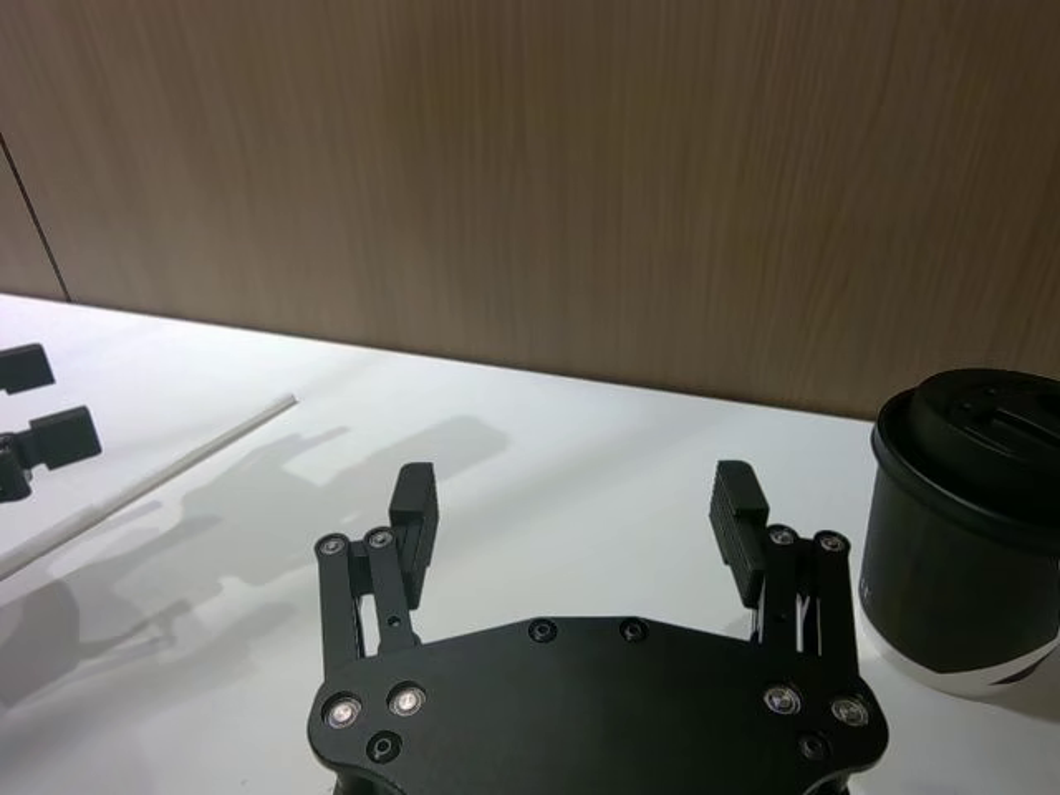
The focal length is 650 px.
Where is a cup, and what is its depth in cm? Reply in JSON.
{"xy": [969, 515], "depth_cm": 19.9}
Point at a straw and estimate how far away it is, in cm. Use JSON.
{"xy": [151, 481], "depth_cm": 37.0}
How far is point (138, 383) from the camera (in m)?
0.466
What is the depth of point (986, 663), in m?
0.230
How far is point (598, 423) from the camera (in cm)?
40.9
